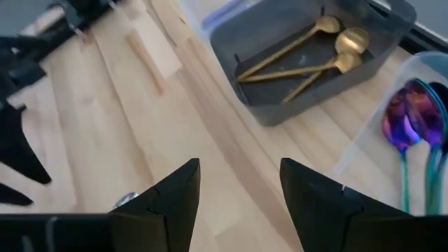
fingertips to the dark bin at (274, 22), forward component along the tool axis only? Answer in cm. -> 24.6 cm or so.
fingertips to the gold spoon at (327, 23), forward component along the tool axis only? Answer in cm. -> 27.1 cm or so.
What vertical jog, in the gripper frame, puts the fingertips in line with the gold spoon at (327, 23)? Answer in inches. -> The up/down move of the end effector in its own frame that lines it up with the gold spoon at (327, 23) is 3.3 in up.
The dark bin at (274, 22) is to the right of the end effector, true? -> yes
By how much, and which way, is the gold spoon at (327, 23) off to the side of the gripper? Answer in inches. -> For the gold spoon at (327, 23): 5.7 in to the right.
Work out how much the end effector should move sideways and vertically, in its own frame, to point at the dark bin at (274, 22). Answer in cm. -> Aligning the claw with the dark bin at (274, 22) in the tool frame takes 6.2 cm to the right and 8.2 cm up.
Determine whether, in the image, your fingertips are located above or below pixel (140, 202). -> In the image, the fingertips are above pixel (140, 202).
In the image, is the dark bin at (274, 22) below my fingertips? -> No.
